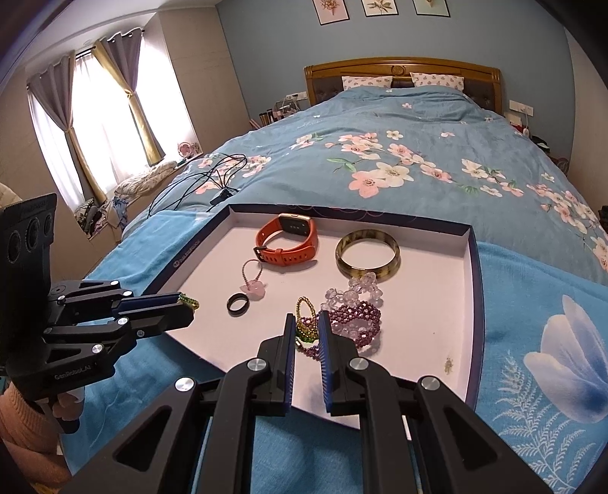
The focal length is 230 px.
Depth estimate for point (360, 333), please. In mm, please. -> The depth is 155 mm.
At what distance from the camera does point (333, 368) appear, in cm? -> It's about 7.9 cm away.
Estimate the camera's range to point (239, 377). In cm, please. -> It's roughly 7.2 cm from the lens.
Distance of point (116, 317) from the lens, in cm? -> Roughly 11.0 cm.
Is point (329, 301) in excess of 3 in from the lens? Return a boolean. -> true
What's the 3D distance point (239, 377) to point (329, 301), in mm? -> 125 mm or so.
